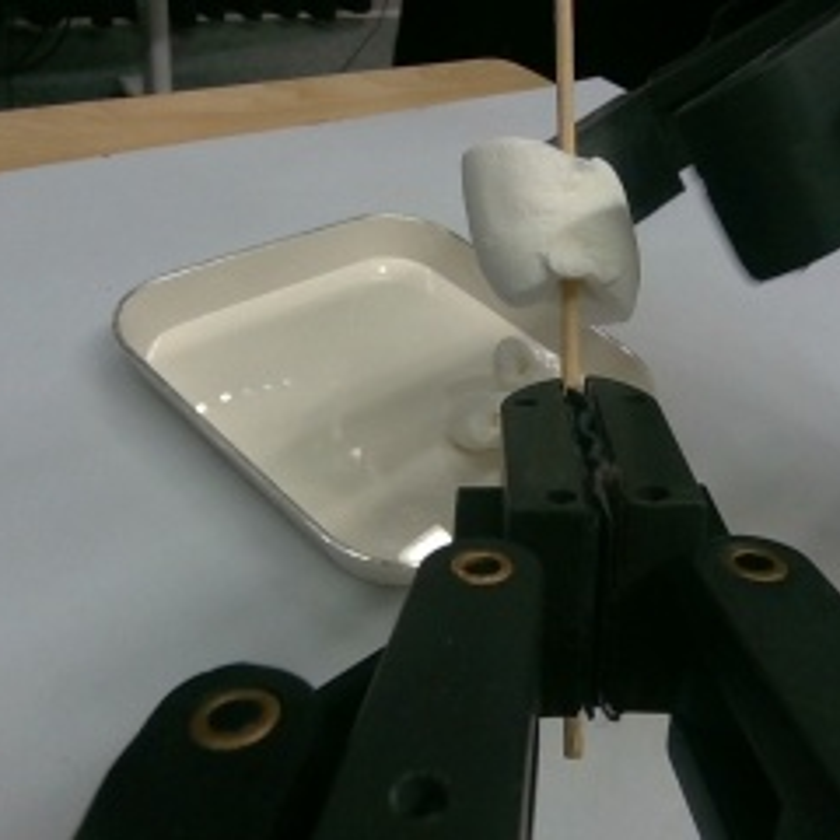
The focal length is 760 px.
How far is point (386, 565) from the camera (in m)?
0.20
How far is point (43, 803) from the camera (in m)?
0.16
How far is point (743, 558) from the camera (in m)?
0.08
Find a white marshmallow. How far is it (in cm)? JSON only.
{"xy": [547, 225], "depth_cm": 14.0}
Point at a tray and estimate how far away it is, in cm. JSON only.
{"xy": [218, 299], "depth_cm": 28.2}
